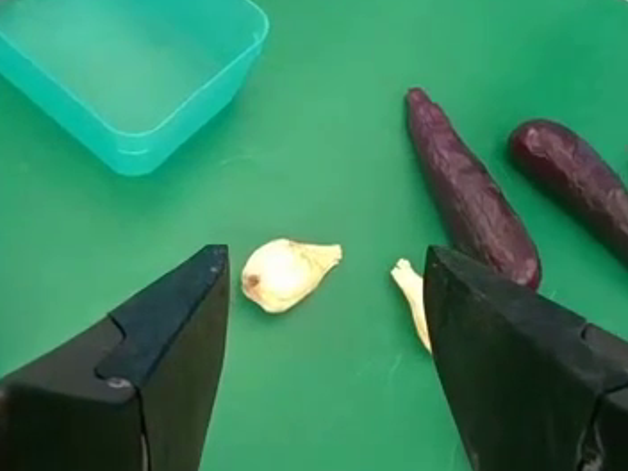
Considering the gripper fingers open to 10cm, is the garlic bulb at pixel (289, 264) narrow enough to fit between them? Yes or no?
yes

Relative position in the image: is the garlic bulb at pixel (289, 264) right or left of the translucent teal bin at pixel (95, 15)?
right

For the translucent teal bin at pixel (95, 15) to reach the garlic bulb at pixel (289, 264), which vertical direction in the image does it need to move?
down

